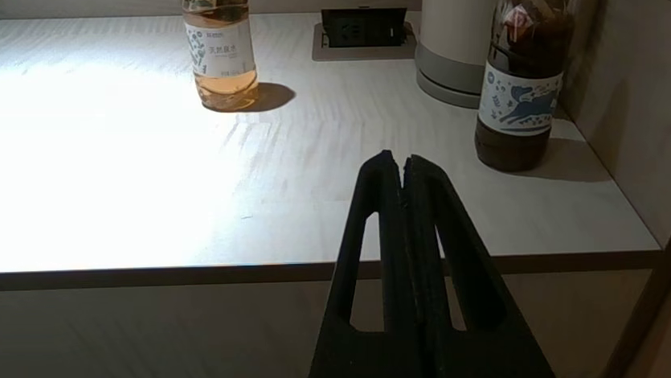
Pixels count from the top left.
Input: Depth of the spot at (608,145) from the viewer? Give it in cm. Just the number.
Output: 44.9
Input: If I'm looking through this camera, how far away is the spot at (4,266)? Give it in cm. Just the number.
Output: 38.8
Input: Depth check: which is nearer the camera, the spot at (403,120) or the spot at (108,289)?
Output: spot at (108,289)
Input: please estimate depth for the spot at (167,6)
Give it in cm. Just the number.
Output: 79.5
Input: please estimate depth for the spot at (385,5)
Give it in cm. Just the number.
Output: 79.1
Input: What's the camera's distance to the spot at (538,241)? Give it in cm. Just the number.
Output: 39.1
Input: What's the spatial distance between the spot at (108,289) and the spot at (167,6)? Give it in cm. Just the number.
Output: 53.9
